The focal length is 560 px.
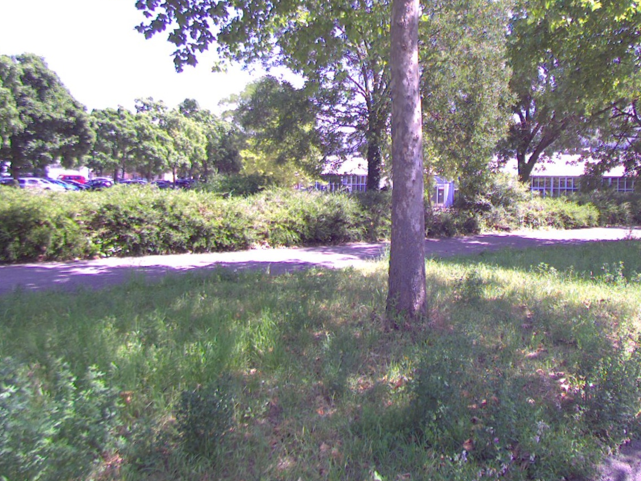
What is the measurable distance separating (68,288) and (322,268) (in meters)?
3.71

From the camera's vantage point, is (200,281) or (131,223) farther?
(131,223)

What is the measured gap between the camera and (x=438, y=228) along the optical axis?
16.5 meters

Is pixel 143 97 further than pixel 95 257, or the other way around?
pixel 143 97

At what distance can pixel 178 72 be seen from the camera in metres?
7.36

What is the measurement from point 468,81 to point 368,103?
5250 millimetres

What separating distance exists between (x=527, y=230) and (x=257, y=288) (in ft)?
47.0

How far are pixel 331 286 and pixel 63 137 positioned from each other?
119 ft

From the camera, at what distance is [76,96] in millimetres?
40317

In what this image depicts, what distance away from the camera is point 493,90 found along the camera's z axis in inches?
657

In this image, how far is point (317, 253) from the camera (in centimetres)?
1206

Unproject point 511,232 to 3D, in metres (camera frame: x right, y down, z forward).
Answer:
(6.34, -0.24, 18.03)

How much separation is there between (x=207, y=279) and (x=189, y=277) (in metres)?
0.24

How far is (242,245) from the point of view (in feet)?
42.1

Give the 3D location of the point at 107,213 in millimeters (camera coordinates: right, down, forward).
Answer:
(-4090, -520, 11256)

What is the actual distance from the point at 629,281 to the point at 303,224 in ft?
25.6

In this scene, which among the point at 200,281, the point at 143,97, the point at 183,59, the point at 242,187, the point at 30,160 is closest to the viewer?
the point at 183,59

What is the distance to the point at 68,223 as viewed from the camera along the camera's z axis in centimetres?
1096

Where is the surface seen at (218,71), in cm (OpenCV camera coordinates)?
(-182, -290, 1002)

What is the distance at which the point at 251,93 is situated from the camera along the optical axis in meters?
20.3

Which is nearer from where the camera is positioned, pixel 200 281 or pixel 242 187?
pixel 200 281

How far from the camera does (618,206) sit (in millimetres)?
23719

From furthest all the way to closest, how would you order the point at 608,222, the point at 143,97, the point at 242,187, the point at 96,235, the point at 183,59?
the point at 143,97 → the point at 608,222 → the point at 242,187 → the point at 96,235 → the point at 183,59
